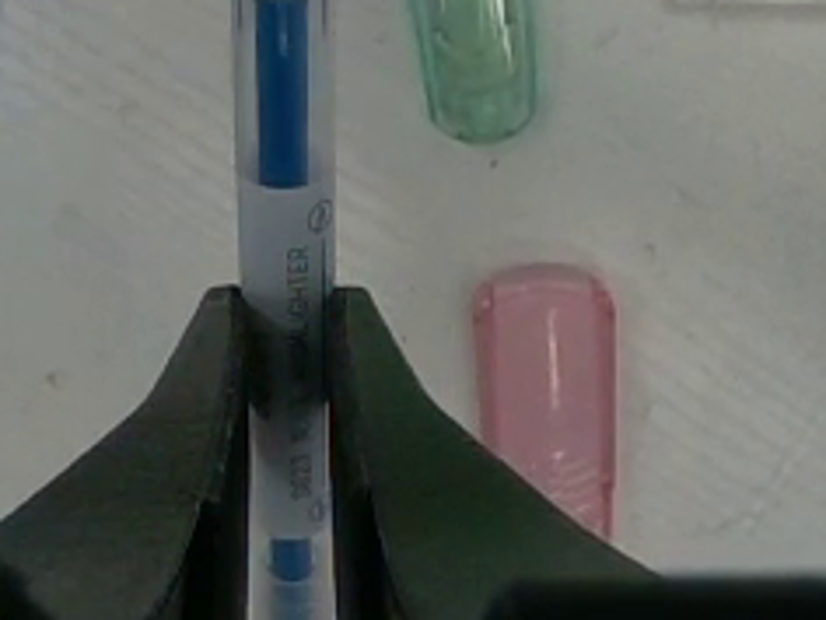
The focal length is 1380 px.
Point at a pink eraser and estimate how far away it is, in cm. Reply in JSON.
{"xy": [540, 313], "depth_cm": 26.1}
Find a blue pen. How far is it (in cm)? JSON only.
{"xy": [285, 75], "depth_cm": 12.5}
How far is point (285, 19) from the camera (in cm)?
12.3
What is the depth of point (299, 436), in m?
0.137
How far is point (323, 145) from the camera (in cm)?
13.1
